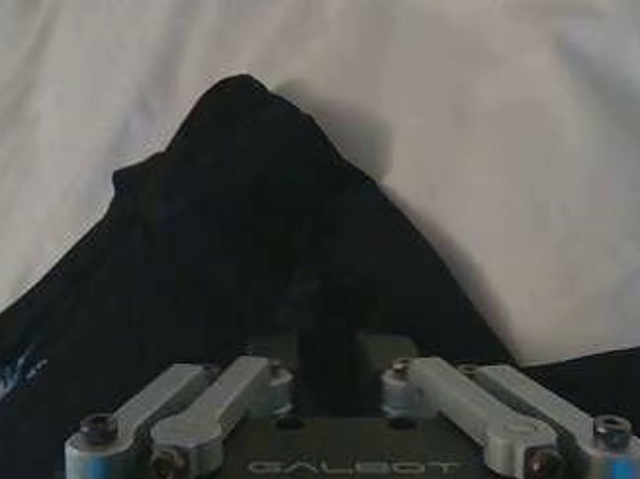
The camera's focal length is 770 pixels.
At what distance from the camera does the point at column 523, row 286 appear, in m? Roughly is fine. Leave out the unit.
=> 0.23
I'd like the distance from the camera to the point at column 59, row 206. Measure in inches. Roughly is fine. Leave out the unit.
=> 17
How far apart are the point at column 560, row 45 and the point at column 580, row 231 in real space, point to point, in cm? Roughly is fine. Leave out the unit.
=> 7
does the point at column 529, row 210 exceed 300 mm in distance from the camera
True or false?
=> False.
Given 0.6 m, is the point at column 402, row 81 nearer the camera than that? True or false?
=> True.
